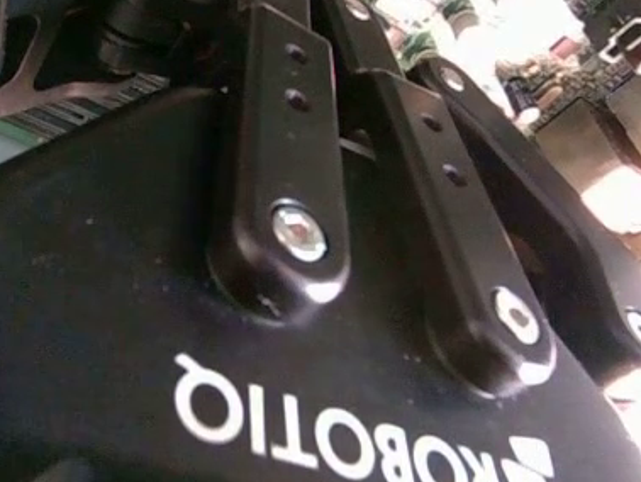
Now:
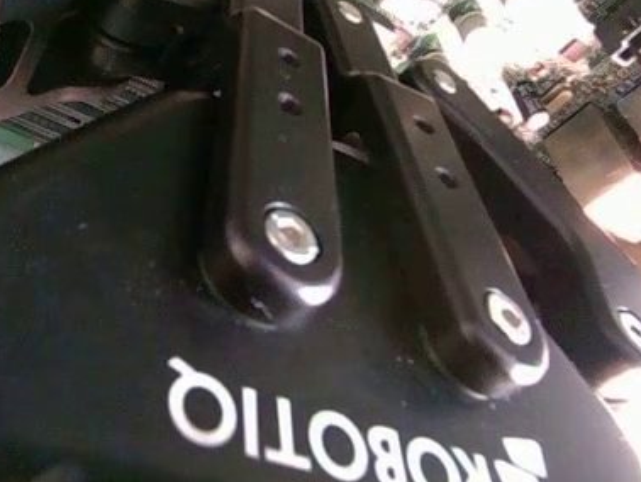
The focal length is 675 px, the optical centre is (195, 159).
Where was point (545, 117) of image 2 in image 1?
[535, 112]
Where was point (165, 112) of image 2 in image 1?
[169, 101]
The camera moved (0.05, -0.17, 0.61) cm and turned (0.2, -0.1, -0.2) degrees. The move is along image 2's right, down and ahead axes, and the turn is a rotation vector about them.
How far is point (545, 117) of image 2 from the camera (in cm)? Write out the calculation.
In image 1: (535, 112)
Lens distortion: small
Without the rotation = (535, 112) rotated by (-0.2, 0.1, 0.2) degrees = (537, 116)
Parallax in x = 537 - 545 = -8 px, too small to triangulate
Depth by eye ≈ 18.6 cm
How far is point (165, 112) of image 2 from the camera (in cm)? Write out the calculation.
In image 1: (169, 101)
Lens distortion: small
Without the rotation = (169, 101) rotated by (-0.2, 0.1, 0.2) degrees = (170, 103)
Parallax in y = 103 - 112 = -9 px, too small to triangulate
Depth by eye ≈ 8.9 cm
